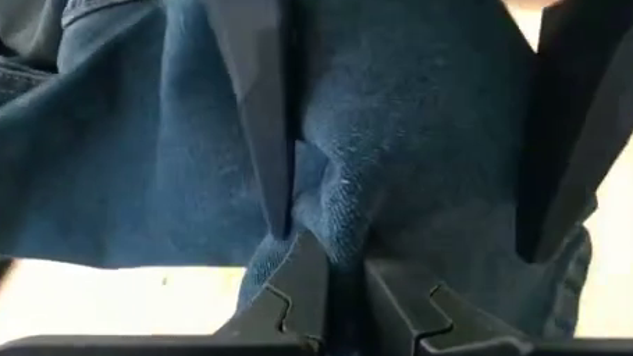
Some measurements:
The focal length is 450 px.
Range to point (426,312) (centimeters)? 6.6
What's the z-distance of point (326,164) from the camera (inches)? 3.9
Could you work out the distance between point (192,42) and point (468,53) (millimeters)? 75
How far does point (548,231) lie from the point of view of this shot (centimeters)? 10.7
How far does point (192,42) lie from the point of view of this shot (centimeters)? 12.7
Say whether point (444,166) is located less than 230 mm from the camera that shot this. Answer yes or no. yes
